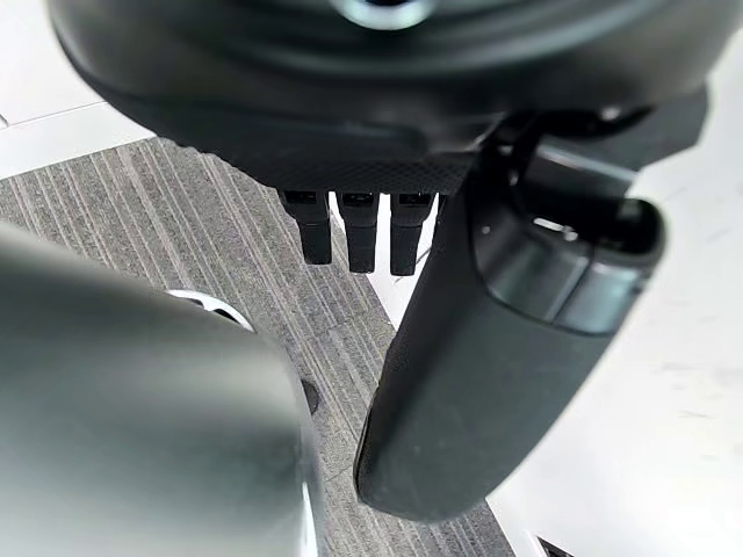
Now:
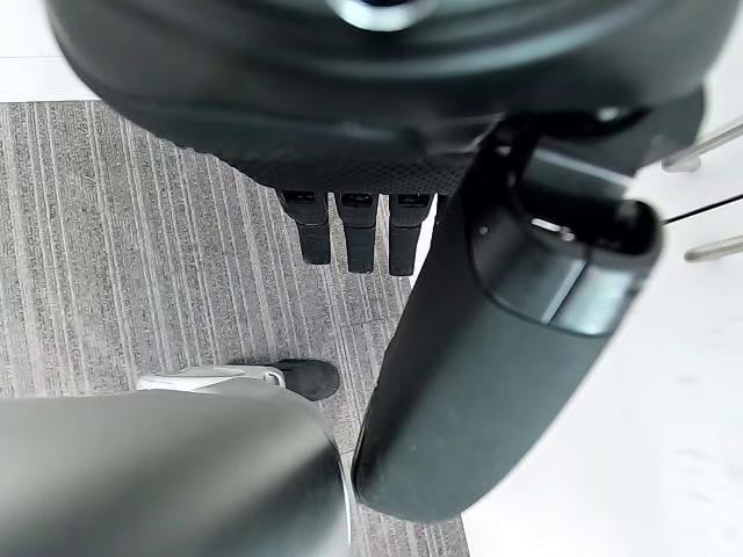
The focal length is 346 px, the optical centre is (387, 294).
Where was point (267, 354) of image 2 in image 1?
hidden
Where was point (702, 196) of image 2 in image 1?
hidden
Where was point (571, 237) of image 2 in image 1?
on the gripper
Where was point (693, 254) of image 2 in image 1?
hidden
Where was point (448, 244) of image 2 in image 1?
on the gripper
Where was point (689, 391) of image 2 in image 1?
hidden
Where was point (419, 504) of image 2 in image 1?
on the gripper
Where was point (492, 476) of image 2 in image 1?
on the gripper
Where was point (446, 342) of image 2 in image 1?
on the gripper
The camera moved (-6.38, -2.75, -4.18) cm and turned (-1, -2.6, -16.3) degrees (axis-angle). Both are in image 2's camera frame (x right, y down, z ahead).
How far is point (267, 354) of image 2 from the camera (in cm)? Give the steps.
Same point in image 1: hidden, so can't triangulate
Estimated depth ~ 56.9 cm
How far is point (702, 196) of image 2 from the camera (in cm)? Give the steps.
Same point in image 1: hidden, so can't triangulate
Estimated depth ~ 22.8 cm
